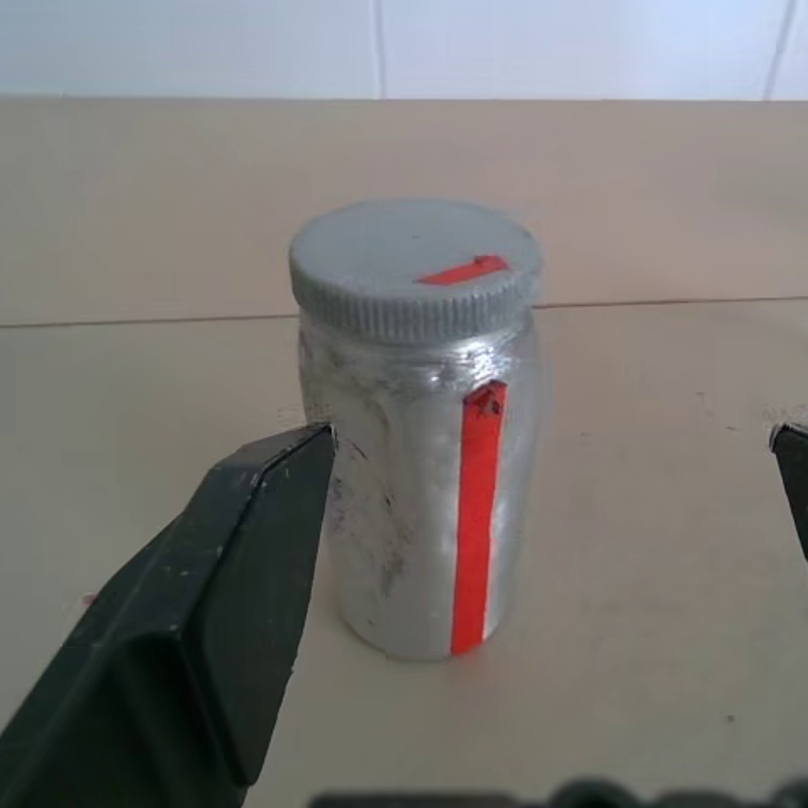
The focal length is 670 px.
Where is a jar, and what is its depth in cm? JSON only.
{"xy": [418, 445], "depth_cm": 14.1}
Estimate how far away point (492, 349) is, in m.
0.13
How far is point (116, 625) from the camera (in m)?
0.06
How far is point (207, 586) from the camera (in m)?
0.06
